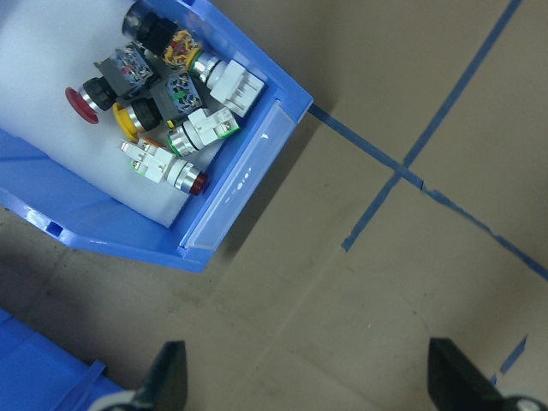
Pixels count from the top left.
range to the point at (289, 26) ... 0.398 m
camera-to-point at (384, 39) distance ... 0.401 m
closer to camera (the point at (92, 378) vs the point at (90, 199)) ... the point at (90, 199)
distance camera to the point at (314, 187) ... 0.423 m
